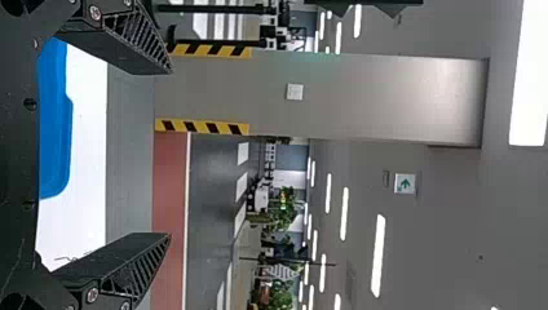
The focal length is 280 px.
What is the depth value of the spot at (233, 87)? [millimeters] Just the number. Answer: 2216
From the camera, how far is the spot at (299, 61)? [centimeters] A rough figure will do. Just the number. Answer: 220
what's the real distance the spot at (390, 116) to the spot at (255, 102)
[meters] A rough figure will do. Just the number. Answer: 1.07
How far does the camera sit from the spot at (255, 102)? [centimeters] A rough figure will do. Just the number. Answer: 221
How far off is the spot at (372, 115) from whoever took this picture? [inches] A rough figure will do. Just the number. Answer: 86
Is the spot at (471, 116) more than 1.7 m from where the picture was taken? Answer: Yes
